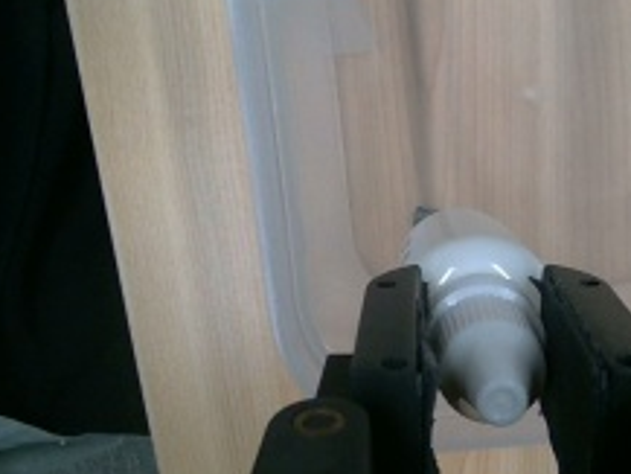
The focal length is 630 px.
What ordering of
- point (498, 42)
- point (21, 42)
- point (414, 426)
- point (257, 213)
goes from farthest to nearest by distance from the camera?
point (21, 42), point (257, 213), point (498, 42), point (414, 426)

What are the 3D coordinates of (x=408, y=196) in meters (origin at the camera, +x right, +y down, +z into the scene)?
(0.034, -0.015, 0.229)

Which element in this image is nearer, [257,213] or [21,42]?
[257,213]

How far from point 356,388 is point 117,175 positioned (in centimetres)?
19.0

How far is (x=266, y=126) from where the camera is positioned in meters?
0.234

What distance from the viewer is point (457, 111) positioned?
0.221 m

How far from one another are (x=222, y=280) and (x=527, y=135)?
124 millimetres

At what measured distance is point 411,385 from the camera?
2.88 inches

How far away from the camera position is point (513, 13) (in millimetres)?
212

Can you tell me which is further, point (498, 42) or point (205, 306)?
point (205, 306)

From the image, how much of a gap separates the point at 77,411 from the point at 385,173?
0.221 m

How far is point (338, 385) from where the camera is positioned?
86mm

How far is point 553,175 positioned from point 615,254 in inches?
1.49

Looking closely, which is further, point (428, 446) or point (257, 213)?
point (257, 213)

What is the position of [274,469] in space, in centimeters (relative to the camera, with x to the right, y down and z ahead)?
(-0.4, 2.3, 6.3)

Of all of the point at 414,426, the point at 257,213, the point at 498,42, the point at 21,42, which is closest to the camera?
the point at 414,426

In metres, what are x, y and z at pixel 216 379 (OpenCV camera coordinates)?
(-0.037, 0.056, 0.253)

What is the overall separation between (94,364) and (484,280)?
0.911 ft

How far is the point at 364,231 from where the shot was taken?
0.234 metres

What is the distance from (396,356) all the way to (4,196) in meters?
0.270

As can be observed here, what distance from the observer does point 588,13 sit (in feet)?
0.682

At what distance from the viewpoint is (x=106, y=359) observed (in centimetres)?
33.4

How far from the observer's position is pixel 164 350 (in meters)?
0.254
